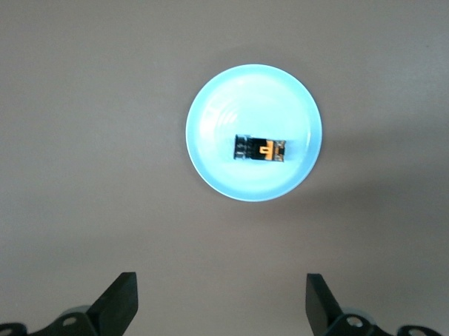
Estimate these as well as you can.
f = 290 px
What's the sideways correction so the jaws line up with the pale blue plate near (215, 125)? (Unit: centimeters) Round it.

Left: 2 cm.

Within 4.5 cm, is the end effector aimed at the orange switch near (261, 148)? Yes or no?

No.

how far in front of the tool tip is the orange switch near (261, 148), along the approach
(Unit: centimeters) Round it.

22 cm.

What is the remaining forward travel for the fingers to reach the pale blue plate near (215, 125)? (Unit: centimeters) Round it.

25 cm.

